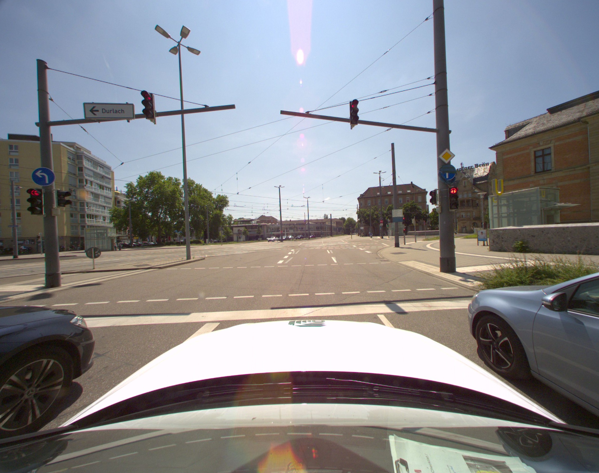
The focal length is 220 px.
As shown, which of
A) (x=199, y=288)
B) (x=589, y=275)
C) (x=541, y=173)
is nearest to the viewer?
(x=589, y=275)

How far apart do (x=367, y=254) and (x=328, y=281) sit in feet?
33.8

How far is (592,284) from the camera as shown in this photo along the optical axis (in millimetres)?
1776

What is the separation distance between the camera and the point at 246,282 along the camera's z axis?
742cm

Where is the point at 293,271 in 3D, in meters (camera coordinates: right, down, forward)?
(-0.45, 1.55, 9.80)

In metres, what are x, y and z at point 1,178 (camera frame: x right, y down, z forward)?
(-60.26, -11.17, 44.75)

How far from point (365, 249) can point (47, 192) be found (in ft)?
214

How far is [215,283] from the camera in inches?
292

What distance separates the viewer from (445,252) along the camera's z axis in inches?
569

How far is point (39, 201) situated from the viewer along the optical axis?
46.4 metres

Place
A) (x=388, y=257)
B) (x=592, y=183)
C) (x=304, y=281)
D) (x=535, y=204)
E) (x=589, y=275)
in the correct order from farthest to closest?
(x=592, y=183), (x=535, y=204), (x=388, y=257), (x=304, y=281), (x=589, y=275)

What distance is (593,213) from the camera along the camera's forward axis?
20.1 meters

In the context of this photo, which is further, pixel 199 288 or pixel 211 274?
pixel 211 274

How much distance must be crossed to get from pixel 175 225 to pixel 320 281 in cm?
7509

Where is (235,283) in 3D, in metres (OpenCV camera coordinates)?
(-2.26, 1.57, 7.40)

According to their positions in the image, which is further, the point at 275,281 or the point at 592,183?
the point at 592,183

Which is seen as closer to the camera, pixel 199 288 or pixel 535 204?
pixel 199 288

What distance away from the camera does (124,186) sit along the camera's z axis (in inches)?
2300

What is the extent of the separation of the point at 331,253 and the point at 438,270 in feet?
33.2

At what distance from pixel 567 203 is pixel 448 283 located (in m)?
26.6

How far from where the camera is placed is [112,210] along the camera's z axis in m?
54.6

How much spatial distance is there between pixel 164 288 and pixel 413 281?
7756mm

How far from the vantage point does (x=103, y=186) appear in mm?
59772
